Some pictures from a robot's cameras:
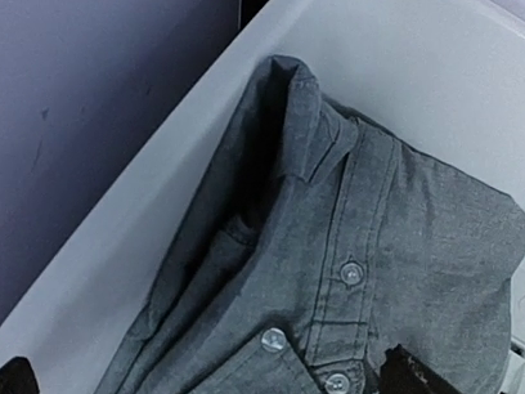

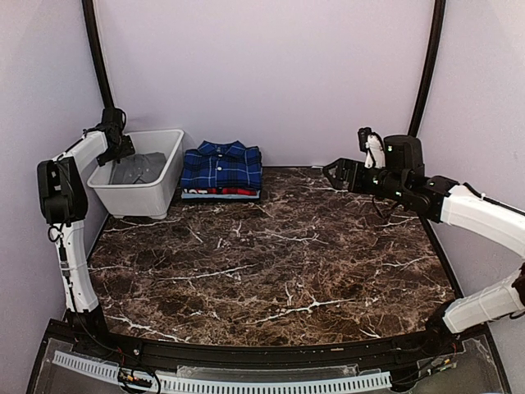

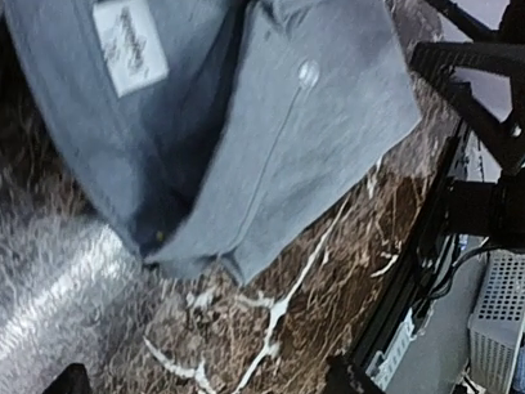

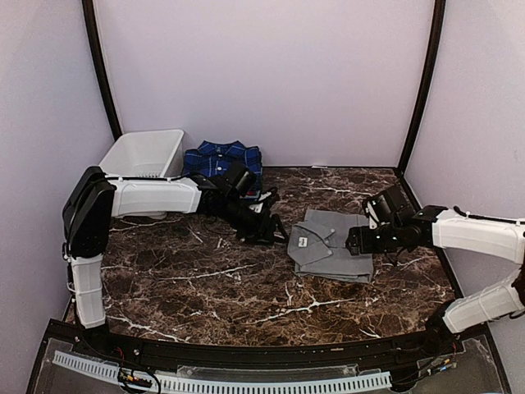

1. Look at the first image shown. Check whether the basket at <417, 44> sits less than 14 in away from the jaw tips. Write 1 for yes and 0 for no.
1
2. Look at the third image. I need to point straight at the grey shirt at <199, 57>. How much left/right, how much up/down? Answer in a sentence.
For the TCP to aim directly at the grey shirt at <199, 57>, the required in-plane correction is 0 in to the left and 2 in up.
